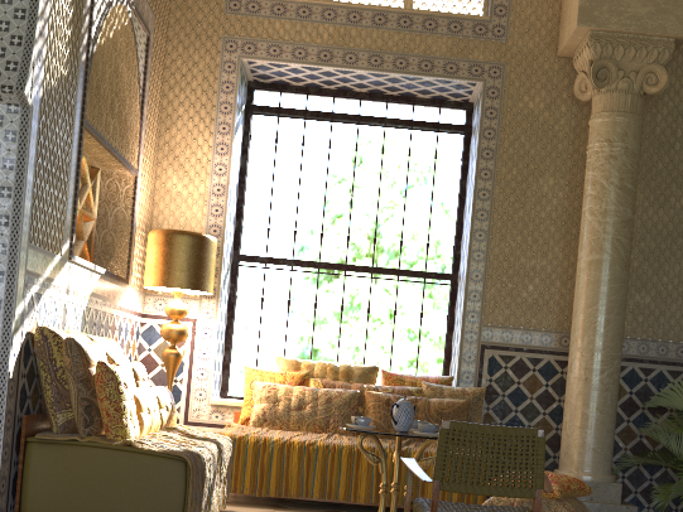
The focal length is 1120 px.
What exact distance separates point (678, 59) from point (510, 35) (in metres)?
1.98

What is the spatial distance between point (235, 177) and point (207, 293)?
1.82 meters

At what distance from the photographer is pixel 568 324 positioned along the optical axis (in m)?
12.9

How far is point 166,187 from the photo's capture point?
13.1 metres

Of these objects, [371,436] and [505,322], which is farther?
[505,322]

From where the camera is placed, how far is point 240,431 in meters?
11.7

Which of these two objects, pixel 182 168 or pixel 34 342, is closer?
pixel 34 342

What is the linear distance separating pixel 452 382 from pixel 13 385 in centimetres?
637

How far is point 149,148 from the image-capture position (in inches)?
499

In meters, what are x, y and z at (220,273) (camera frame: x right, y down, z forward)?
(-1.39, 0.21, 12.99)

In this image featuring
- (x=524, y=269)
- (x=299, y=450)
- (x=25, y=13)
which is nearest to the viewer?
(x=25, y=13)

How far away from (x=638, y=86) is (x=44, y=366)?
7.15 metres

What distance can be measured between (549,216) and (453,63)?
2.08m

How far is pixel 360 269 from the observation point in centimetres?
1395

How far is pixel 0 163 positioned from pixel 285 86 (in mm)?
6533

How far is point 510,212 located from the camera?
13.1 m

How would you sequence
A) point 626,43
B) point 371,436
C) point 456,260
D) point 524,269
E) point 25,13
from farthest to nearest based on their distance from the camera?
point 456,260 → point 524,269 → point 626,43 → point 371,436 → point 25,13

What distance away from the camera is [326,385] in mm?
12361

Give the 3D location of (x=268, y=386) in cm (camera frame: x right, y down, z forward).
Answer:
(-80, 143, 1217)

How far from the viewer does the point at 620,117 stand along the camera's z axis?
1222 centimetres

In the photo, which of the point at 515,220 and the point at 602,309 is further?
the point at 515,220

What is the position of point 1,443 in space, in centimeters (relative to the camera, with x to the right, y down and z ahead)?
(-238, 131, 782)

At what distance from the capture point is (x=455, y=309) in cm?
1389
